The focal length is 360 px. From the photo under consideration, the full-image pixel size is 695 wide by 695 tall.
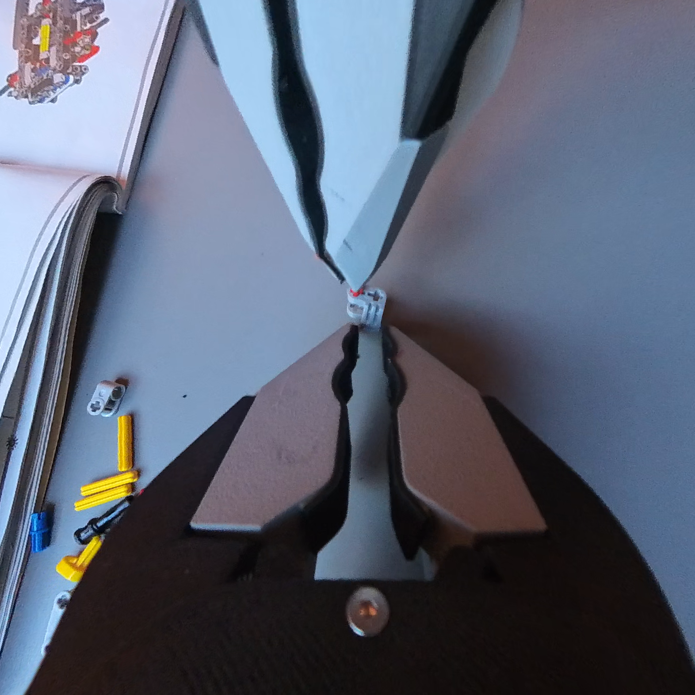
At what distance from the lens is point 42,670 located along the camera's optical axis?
0.159 ft

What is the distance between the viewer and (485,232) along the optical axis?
0.519 feet

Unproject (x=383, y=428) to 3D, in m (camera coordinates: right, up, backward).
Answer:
(0.015, -0.034, -0.145)

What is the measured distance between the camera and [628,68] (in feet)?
0.544

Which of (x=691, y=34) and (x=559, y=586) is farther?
(x=691, y=34)

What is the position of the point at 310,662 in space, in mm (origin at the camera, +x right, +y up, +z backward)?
(-5, -40, -44)

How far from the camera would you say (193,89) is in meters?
0.205

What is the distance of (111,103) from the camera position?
0.206 metres

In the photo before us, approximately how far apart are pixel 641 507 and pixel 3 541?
24.8cm

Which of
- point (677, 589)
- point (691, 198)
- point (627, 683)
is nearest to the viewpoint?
point (627, 683)

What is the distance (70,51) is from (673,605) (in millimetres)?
387

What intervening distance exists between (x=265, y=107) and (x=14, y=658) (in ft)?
0.727

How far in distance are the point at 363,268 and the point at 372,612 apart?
0.090m

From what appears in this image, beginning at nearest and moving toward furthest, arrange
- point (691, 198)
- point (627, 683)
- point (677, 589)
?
point (627, 683) < point (677, 589) < point (691, 198)

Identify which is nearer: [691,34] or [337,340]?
[337,340]

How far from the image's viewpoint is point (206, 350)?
0.547 feet

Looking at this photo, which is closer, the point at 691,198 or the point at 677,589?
the point at 677,589

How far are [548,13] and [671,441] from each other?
8.33 inches

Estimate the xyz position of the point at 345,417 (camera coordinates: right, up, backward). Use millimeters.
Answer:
(0, -19, -92)

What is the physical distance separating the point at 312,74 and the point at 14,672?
0.232 meters

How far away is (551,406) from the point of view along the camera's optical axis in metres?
0.136

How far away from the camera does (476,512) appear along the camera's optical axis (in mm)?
64

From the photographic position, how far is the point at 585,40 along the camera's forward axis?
173 mm
